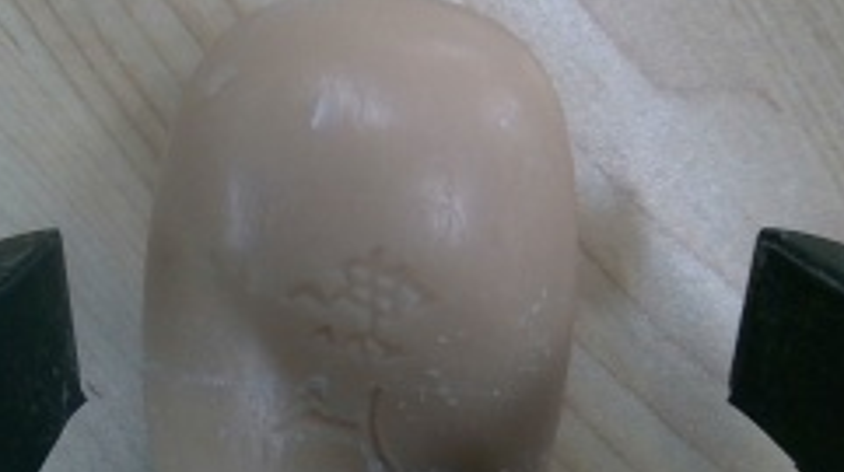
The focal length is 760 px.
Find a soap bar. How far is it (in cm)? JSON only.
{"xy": [362, 284], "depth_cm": 9.2}
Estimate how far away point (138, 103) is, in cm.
11.4
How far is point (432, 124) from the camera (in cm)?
9.0
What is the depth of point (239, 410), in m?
0.095
